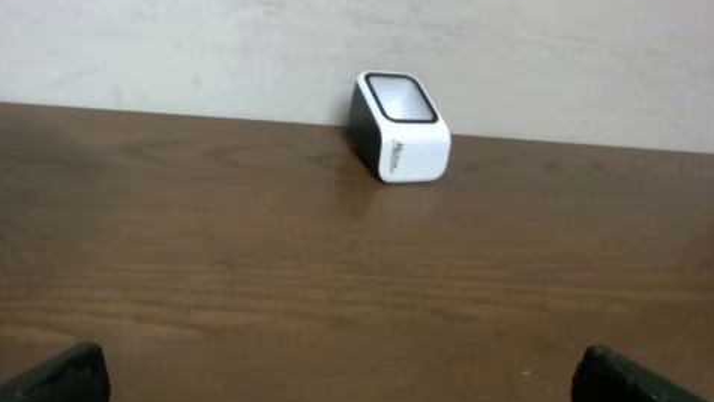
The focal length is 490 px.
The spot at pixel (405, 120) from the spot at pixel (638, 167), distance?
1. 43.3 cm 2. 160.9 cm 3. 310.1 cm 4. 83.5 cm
1. 43.3 cm

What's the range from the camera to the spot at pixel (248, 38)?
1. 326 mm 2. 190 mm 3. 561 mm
3. 561 mm

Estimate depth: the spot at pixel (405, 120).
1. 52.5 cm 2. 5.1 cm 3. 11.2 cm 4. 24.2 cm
1. 52.5 cm

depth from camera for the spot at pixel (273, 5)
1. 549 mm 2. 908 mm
1. 549 mm

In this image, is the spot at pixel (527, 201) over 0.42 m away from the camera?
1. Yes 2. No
1. Yes

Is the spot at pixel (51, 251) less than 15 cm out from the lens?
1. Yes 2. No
2. No

